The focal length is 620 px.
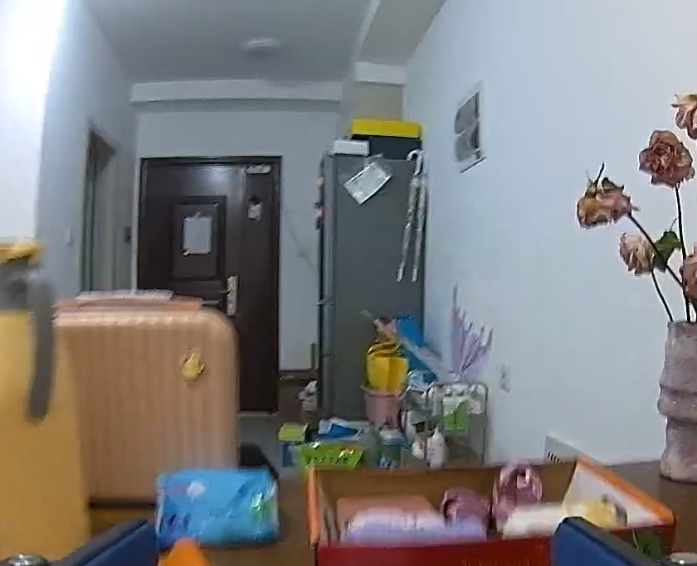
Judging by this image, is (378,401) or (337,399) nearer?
(378,401)

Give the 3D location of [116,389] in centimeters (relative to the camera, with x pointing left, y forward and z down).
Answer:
(26.8, 67.3, 11.8)

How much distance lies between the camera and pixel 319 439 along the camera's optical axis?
3097 millimetres

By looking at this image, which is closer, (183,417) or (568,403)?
(183,417)

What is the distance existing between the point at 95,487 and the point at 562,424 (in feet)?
4.554

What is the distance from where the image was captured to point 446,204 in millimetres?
2940

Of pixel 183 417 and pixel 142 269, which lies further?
pixel 142 269

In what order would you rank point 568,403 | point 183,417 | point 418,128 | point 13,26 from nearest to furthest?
point 183,417 < point 568,403 < point 13,26 < point 418,128

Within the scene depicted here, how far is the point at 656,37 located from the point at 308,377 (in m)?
4.047

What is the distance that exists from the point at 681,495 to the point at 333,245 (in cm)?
266.9

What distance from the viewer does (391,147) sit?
3.417 metres

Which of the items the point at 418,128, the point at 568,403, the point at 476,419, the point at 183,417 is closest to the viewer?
the point at 183,417

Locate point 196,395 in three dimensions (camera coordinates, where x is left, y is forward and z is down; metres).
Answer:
(0.175, 0.689, 0.127)

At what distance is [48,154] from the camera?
109.13 inches

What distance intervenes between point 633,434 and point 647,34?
94.8 cm

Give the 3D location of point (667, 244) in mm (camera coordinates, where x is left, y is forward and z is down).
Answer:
(-416, 738, -62)

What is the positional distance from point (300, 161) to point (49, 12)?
2.601 meters

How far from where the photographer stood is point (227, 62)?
4308 millimetres

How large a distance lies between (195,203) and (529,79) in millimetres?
3447

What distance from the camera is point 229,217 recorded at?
4.915 meters

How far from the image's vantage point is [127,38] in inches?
145.83

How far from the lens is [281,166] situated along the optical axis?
4.962 meters

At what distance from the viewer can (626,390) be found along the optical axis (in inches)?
53.71
